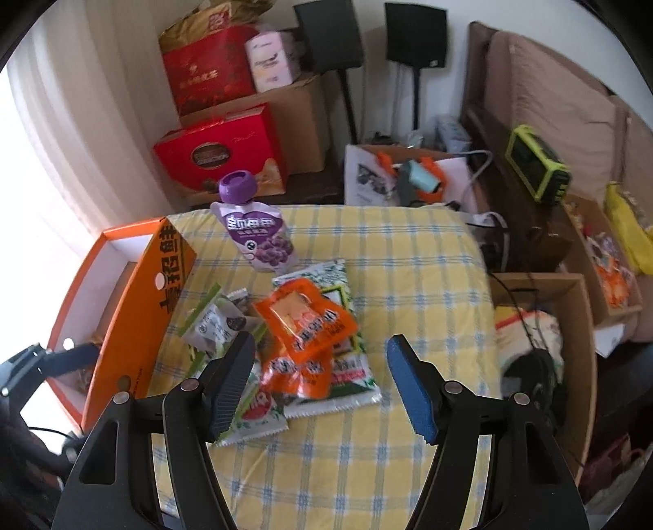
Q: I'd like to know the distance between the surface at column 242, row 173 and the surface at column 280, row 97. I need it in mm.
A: around 447 mm
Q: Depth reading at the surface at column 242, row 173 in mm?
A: around 188 mm
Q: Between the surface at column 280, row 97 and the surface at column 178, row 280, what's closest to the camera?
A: the surface at column 178, row 280
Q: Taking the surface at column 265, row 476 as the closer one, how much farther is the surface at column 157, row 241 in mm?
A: around 75 mm
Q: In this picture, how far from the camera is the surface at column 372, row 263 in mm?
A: around 258 mm
